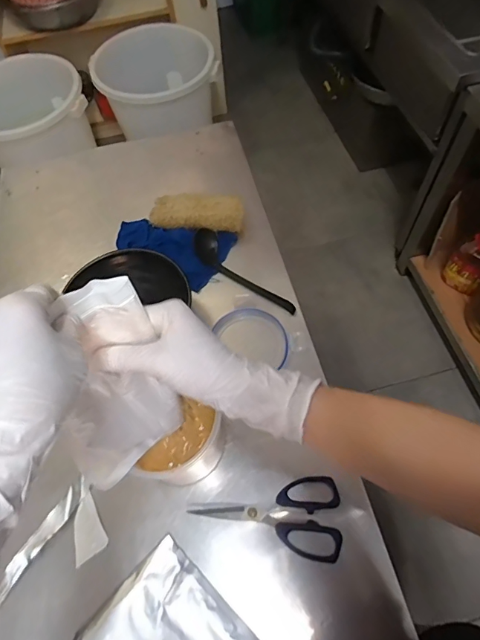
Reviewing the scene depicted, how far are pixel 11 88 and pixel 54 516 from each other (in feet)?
5.784

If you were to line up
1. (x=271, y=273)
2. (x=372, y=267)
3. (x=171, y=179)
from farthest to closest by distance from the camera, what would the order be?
(x=372, y=267) → (x=171, y=179) → (x=271, y=273)

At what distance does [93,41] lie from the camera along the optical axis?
6.329ft

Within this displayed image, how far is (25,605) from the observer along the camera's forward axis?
1.731 feet

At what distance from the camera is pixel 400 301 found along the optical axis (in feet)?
5.275

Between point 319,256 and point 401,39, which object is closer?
point 401,39

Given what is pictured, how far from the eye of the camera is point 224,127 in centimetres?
88.7

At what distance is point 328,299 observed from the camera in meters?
1.650

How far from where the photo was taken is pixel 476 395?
4.546 ft

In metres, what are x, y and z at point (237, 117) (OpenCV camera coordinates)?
(-0.013, -1.031, 2.034)

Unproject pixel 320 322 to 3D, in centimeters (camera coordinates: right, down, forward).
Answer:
(31.3, 0.1, 164.6)

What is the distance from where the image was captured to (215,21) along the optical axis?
1.700 metres

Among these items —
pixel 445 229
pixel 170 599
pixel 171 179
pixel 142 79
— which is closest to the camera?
pixel 170 599

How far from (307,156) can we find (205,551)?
178.8cm

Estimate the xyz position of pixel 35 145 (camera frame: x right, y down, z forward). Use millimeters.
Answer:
(-803, -689, 1589)

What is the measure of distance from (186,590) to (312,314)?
1.220 m

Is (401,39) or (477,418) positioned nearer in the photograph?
(401,39)

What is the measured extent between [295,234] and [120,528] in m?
1.340

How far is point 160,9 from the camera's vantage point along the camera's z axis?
6.065 feet

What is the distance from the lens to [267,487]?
57.2 cm

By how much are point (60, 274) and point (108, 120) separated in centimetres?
167.5

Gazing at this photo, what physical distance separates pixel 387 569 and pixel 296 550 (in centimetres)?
10.7

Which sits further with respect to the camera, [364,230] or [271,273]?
[364,230]
